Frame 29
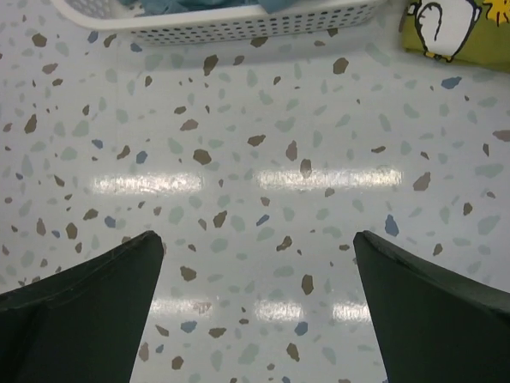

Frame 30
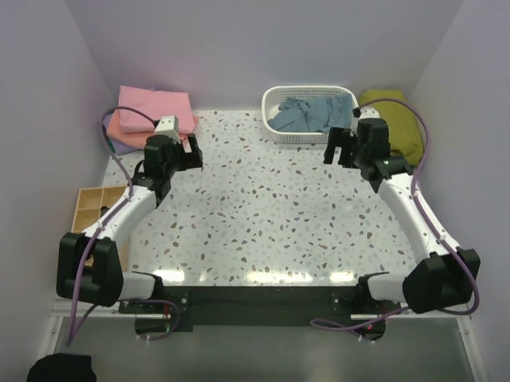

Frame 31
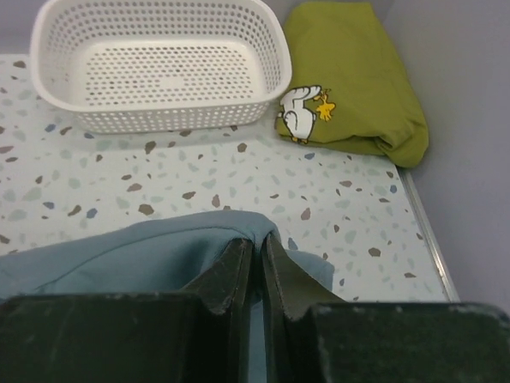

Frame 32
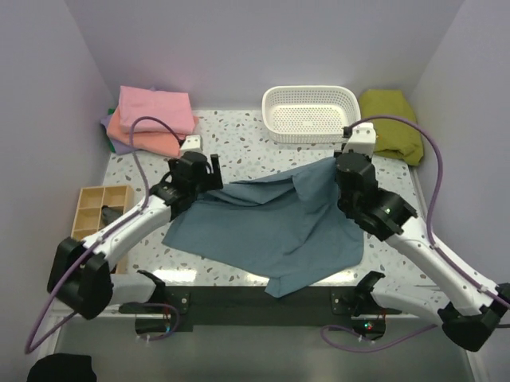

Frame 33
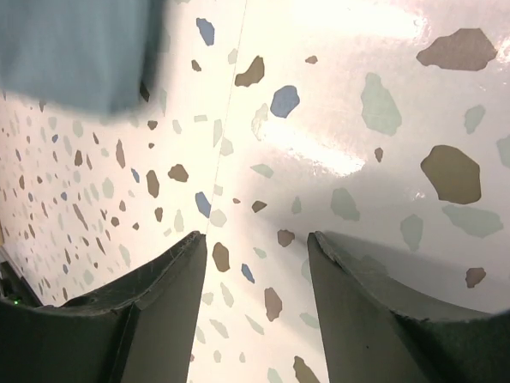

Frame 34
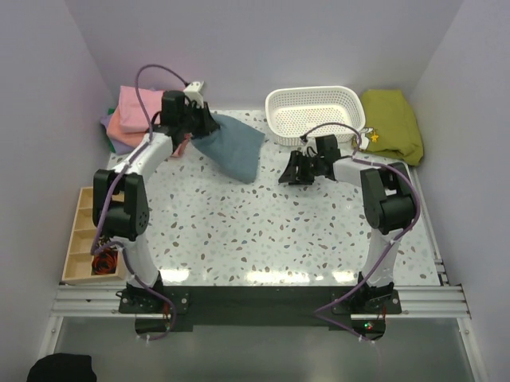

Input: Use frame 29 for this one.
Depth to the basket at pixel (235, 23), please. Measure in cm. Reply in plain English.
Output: About 30.9 centimetres.
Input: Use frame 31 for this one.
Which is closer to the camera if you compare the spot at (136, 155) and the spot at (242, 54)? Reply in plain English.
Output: the spot at (136, 155)
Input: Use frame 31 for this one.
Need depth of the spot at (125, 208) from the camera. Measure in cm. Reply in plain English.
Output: Roughly 46.4 centimetres from the viewpoint.
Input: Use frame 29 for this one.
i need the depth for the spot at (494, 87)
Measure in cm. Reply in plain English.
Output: 32.5 centimetres from the camera.
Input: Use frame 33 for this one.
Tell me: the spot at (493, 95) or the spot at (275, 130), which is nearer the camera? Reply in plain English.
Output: The spot at (493, 95) sits closer.
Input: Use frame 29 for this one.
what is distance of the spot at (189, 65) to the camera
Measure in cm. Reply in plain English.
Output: Around 37.7 centimetres.
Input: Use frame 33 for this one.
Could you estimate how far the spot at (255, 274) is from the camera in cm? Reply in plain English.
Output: About 18.2 centimetres.
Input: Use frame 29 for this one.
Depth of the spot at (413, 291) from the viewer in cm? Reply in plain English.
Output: Somewhere near 9.3 centimetres.
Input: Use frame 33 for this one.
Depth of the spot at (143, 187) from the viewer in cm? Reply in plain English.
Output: Looks like 23.4 centimetres.
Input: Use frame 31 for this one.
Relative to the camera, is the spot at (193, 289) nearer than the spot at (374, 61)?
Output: yes
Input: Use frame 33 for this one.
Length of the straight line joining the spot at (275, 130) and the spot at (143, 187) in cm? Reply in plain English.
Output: roughly 12.2 centimetres
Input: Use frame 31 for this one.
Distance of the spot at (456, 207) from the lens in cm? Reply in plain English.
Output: About 49.8 centimetres from the camera.
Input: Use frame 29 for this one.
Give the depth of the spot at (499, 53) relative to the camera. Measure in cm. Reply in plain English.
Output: That's 28.9 centimetres.
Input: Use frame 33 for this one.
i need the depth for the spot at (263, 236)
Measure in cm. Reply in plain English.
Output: I'd say 17.1 centimetres.
